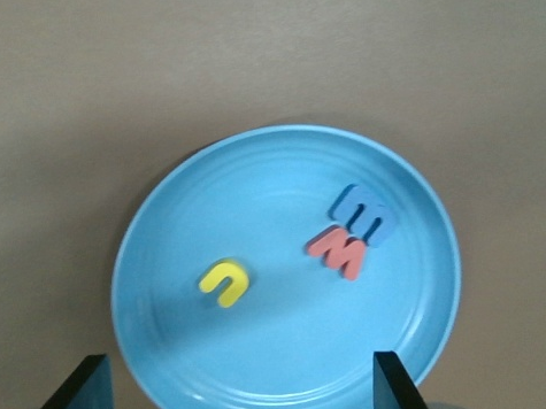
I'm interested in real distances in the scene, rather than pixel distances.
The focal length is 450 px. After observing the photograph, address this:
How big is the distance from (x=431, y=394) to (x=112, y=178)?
25.3cm

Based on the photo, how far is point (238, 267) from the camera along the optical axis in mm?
256

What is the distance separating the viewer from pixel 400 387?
124 mm

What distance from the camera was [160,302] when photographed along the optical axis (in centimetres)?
25.7

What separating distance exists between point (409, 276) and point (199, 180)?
5.47 inches

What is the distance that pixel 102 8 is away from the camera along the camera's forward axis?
0.224 metres

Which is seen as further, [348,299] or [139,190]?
[348,299]

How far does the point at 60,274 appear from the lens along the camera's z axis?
25.4 cm

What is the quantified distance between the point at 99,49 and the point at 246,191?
0.352 ft

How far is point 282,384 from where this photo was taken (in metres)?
0.282

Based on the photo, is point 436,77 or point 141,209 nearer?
point 141,209

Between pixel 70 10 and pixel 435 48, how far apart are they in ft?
0.646

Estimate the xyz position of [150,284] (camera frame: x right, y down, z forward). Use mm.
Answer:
(-70, 45, 252)

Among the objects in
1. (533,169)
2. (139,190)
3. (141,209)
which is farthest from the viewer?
(533,169)

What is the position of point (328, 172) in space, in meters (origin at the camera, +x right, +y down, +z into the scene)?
(0.031, -0.018, 0.252)

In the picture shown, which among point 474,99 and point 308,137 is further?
point 474,99

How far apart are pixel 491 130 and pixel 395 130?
60mm

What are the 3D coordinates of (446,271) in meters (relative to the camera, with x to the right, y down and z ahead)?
(0.102, 0.039, 0.260)

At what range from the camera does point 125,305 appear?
242mm

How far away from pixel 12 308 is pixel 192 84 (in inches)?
6.52

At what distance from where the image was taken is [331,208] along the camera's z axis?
0.854ft

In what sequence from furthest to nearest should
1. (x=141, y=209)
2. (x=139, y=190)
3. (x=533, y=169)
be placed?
(x=533, y=169) > (x=139, y=190) > (x=141, y=209)

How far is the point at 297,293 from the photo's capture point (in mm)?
271
